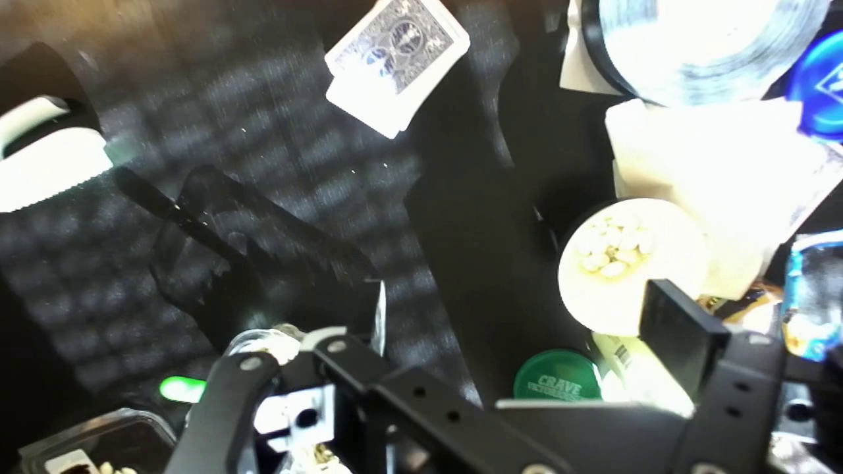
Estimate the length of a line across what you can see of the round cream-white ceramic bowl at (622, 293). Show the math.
Real size ≈ 11.3 cm
Edge pixels: (566, 308), (692, 222)
Size in the image = √((692 − 566)² + (308 − 222)²) = 153 px
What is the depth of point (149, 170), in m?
0.42
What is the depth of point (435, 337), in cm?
46.9
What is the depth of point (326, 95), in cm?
39.6
